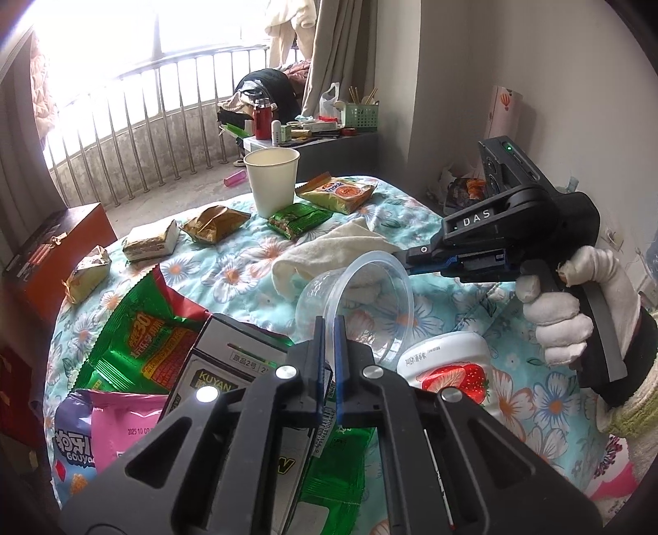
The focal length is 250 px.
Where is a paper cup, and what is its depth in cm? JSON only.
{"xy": [270, 168], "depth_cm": 28.3}
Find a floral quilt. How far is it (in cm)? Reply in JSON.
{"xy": [522, 391], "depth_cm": 15.7}
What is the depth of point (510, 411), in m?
0.146
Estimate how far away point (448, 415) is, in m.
0.058
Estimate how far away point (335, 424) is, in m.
0.138
